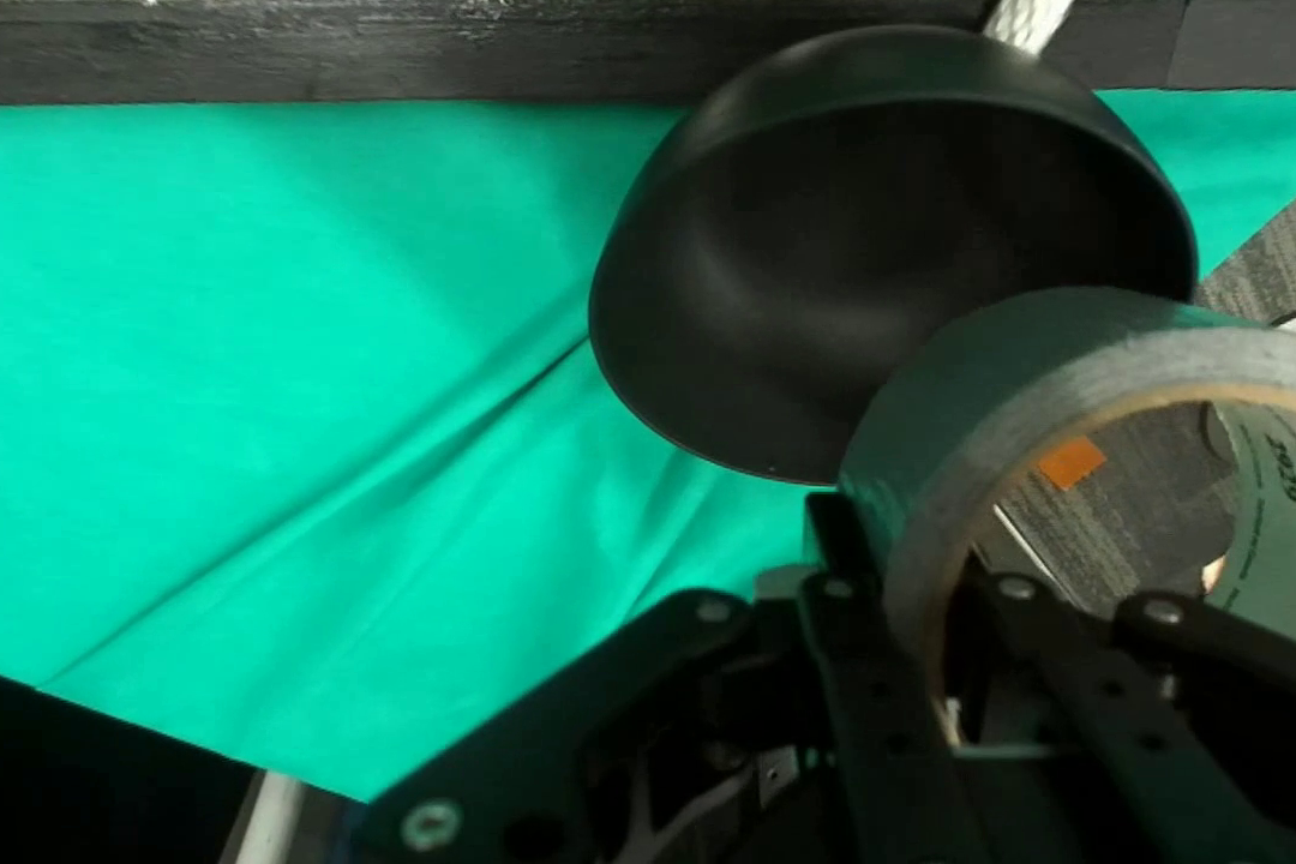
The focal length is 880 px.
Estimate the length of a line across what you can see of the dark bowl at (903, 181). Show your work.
Physical span ≈ 14.4 cm
Edges: (604, 371), (1109, 110)
Apparent span = √((1109 - 604)² + (371 - 110)²) = 568 px
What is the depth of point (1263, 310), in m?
1.495
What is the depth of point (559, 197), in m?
0.285
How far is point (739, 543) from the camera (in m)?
0.354
